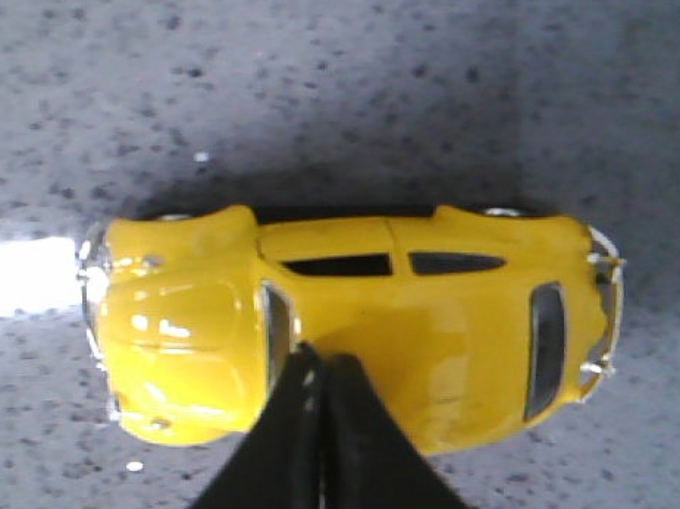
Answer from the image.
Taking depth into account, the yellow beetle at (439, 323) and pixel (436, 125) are 5 cm apart.
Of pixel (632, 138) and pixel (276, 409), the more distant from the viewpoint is pixel (632, 138).
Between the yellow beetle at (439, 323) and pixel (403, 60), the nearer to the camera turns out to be the yellow beetle at (439, 323).
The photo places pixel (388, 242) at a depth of 13 cm.
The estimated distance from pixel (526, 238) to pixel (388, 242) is 3 cm.
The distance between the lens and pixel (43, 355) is 16 cm.
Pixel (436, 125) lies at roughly 16 cm from the camera.
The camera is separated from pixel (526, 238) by 14 cm.
